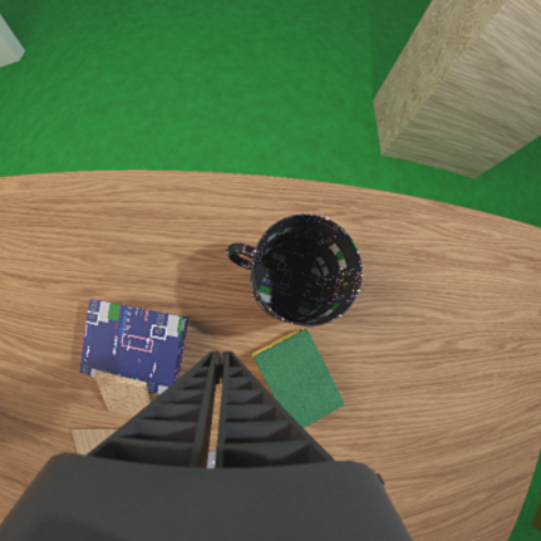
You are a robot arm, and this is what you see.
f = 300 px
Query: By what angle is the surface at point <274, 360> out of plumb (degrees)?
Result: Approximately 90 deg
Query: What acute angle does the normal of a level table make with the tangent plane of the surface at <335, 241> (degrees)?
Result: Approximately 2 deg
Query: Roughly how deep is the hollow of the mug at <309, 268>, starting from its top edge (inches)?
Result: Approximately 4 inches
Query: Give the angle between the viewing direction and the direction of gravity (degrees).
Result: Approximately 11 deg
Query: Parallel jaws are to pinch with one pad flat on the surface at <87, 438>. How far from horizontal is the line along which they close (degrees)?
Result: Approximately 90 deg
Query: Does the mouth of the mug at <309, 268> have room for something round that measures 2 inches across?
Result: Yes
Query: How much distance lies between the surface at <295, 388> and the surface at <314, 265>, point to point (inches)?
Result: Approximately 6 inches
